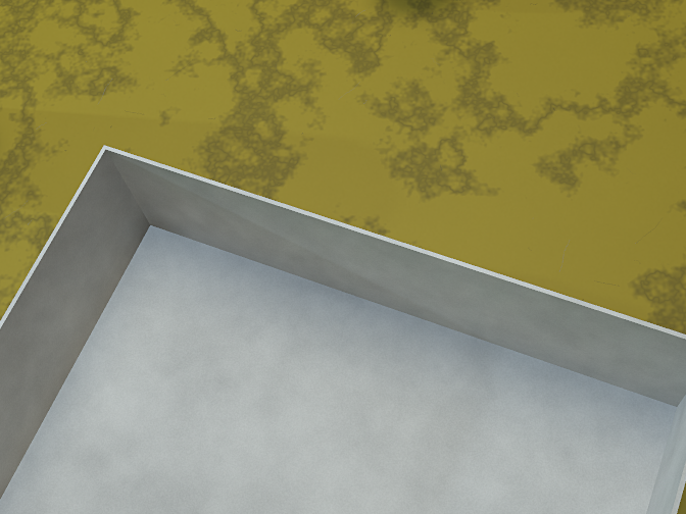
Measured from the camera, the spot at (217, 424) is 51.3 centimeters away.
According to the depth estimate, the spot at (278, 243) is 51.5 centimeters from the camera.
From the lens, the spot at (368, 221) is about 56.0 centimeters away.
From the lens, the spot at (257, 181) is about 57.9 centimeters away.
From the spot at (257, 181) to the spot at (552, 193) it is 17.1 centimeters.
